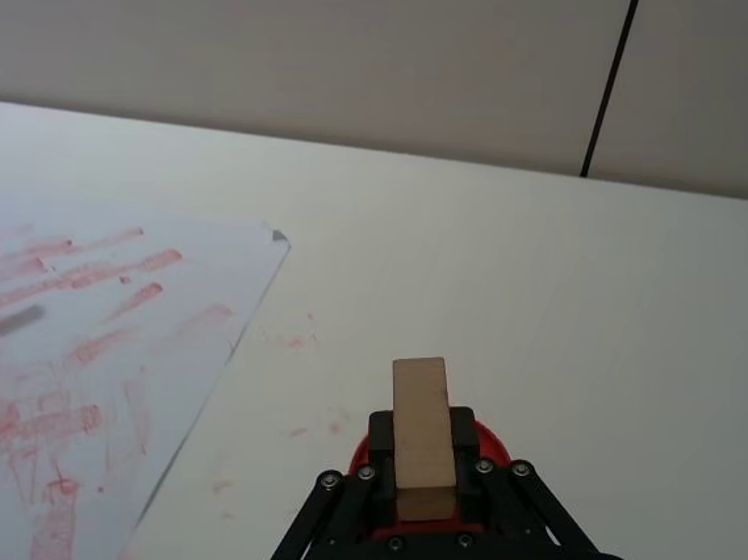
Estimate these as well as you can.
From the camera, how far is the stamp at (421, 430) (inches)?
6.1 in
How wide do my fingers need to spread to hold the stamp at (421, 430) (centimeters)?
1.7 cm
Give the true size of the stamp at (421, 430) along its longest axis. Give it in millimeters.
48 mm
